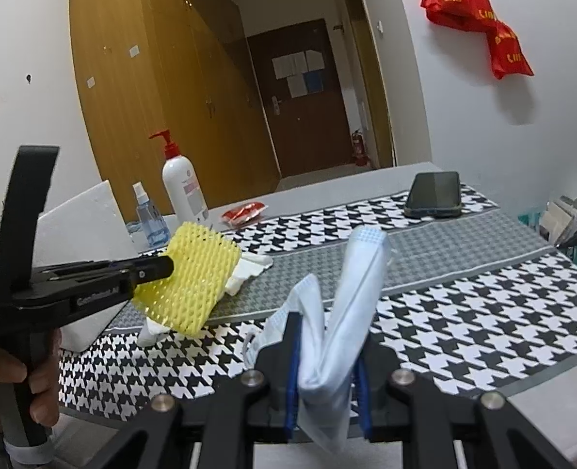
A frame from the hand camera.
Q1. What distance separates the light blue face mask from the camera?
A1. 4.0 inches

